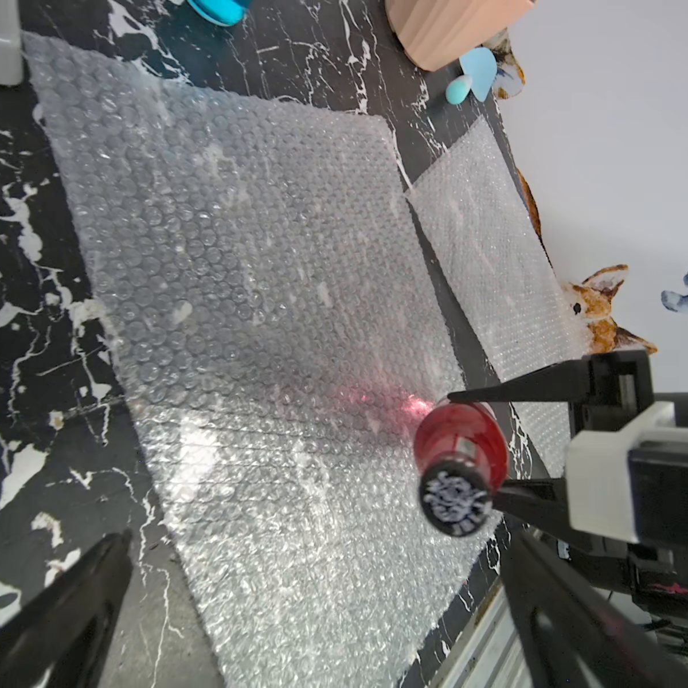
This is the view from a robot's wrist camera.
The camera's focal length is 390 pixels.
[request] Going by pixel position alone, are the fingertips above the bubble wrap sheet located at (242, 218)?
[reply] no
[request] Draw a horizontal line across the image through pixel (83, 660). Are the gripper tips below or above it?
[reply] above
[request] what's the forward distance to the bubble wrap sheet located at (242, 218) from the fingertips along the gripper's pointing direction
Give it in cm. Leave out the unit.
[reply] 20
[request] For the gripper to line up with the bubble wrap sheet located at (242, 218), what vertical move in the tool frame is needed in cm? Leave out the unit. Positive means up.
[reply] +4
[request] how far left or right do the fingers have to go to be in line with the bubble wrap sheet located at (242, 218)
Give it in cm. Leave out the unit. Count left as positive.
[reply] +5
